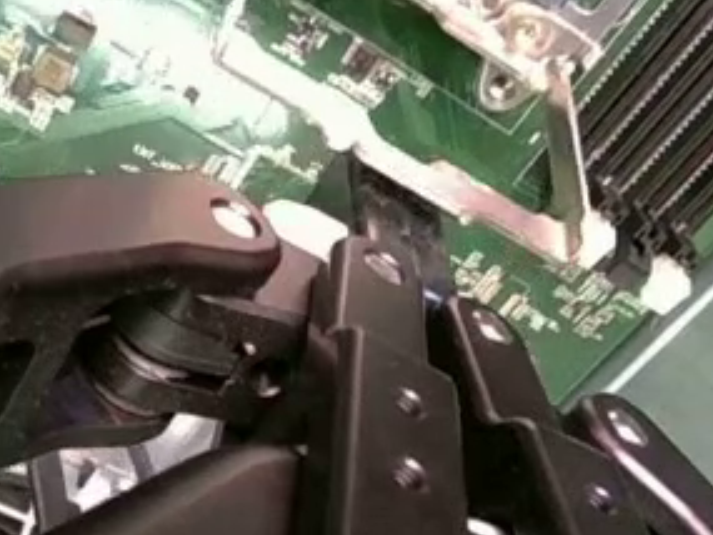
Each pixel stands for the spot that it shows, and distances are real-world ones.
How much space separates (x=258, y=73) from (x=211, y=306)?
3.57 inches

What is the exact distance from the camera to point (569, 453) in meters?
0.11

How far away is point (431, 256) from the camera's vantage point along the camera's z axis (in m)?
0.15

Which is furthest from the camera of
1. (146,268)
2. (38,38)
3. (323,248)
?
(38,38)

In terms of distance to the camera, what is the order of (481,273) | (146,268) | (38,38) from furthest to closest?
(481,273) > (38,38) > (146,268)

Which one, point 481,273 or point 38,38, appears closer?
point 38,38

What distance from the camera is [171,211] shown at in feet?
0.37

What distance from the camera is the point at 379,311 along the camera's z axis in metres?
0.12

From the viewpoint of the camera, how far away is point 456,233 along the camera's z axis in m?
0.22

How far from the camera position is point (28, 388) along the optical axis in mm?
100

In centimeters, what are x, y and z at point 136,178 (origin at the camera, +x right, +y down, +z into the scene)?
(-2.6, -1.0, 11.5)

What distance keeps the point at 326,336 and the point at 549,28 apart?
0.333 feet

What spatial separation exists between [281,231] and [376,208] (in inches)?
0.66

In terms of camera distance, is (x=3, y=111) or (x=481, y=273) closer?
(x=3, y=111)

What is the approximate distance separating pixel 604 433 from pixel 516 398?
1.3 centimetres

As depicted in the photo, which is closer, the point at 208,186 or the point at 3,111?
the point at 208,186

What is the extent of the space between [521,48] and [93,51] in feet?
0.27

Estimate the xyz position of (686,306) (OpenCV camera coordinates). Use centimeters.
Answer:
(7.3, 0.9, 22.3)

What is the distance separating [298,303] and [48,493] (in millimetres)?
84

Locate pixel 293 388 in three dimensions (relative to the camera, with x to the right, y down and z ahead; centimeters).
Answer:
(-0.7, 1.4, 11.0)

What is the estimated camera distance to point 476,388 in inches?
4.72

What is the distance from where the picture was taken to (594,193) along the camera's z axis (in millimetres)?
204

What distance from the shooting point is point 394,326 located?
123 mm
